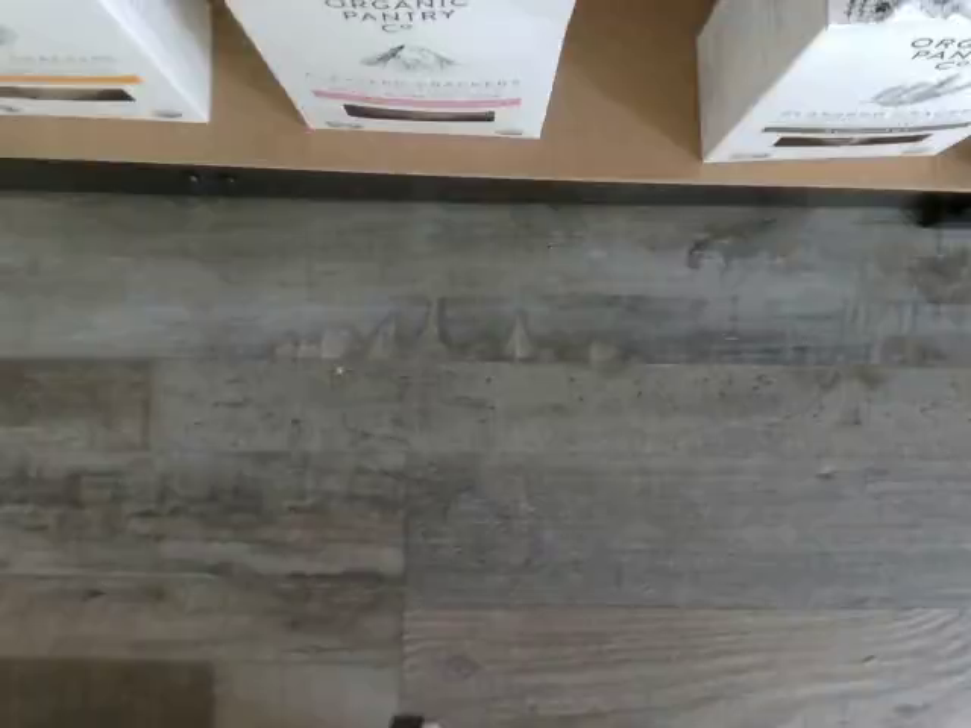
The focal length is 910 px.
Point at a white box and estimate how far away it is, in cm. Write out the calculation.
Location: (419, 67)
Opposite edges: (272, 69), (556, 69)
Apparent size = 556 - 272 = 284 px
Real size ≈ 11.7 cm
Distance = focal length × real size / apparent size = 910 × 11.7 / 284 = 37.5 cm
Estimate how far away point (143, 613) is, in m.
0.53
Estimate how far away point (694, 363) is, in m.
0.54
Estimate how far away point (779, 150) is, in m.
0.45
